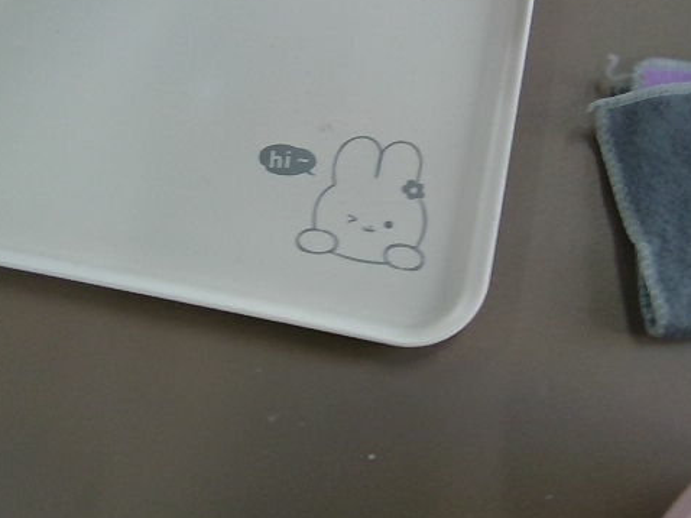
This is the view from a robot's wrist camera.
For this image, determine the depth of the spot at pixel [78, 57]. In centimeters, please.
Approximately 34.9 centimeters.
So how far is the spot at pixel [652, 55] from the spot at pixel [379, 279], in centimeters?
Approximately 17.8 centimeters.
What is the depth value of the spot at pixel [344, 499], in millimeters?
Approximately 285 millimeters.
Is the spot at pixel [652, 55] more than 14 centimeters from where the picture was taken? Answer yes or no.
Yes.
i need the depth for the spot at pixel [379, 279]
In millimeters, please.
Approximately 308 millimeters.
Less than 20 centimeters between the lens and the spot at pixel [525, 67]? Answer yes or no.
No.
